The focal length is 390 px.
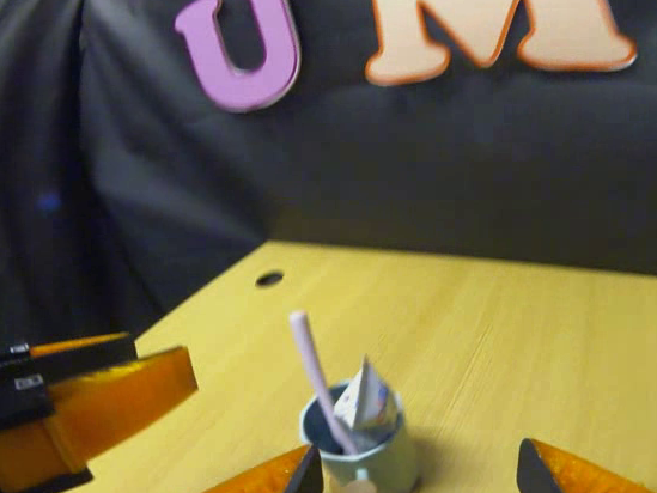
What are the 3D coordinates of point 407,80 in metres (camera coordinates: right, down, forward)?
(0.098, -0.275, 0.501)

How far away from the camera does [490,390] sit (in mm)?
343

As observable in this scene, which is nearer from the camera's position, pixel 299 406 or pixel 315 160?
pixel 299 406

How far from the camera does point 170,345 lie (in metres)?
0.607

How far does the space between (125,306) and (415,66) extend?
94.0cm

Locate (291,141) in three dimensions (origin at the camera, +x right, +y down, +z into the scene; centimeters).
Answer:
(-7.0, -20.4, 64.0)

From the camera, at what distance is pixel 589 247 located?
1.510ft

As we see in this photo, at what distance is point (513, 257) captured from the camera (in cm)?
54.6

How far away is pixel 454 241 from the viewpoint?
1.951 ft

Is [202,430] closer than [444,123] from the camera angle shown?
Yes

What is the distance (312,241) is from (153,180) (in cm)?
36.5

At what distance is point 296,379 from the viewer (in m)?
0.448

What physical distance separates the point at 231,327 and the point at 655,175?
0.684 m

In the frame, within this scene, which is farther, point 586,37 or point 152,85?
point 152,85

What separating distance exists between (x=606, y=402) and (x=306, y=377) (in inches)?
13.60

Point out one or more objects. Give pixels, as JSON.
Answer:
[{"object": "toothpaste", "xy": [366, 395]}]

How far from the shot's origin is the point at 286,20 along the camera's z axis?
516mm

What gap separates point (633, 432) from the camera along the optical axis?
226 millimetres
